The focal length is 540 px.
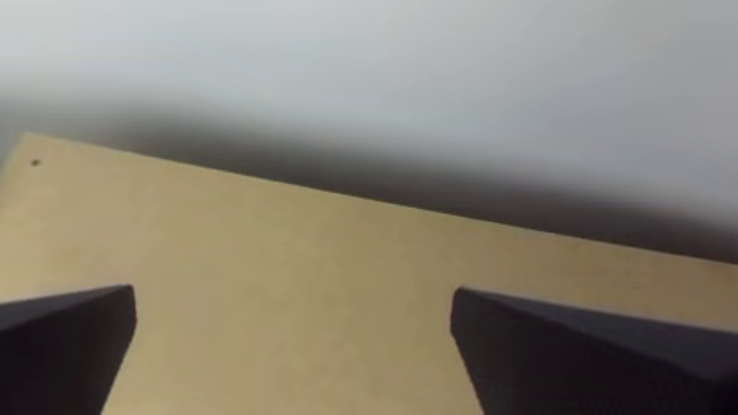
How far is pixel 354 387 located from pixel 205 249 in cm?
12.9

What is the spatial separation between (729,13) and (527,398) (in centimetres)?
42.9

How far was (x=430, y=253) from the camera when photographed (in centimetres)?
37.2

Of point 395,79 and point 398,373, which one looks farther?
point 395,79

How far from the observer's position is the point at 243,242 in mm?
345

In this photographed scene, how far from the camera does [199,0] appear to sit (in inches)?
15.55

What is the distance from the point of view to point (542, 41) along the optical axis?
403 mm

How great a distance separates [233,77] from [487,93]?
21.9 centimetres

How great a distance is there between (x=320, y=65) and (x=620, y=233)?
0.38m

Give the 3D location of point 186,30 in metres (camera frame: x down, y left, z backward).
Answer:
(-0.148, 0.150, -0.417)

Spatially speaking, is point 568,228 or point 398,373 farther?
point 568,228

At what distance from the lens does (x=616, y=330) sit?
70mm

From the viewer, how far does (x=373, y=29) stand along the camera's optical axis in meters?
0.41

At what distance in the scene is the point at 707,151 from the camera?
472 mm

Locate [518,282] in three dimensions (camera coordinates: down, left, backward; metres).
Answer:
(0.053, -0.106, -0.373)

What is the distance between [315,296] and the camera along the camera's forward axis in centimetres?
33.3

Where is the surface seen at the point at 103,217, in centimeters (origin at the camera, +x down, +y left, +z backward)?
(0.9, 17.6, -33.1)

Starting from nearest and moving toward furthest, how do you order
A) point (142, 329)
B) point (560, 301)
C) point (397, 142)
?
point (142, 329) → point (560, 301) → point (397, 142)

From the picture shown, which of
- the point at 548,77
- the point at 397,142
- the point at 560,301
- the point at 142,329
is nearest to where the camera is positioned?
the point at 142,329

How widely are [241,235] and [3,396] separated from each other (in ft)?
0.97

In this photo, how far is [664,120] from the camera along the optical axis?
0.45 m

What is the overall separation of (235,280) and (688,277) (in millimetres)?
372
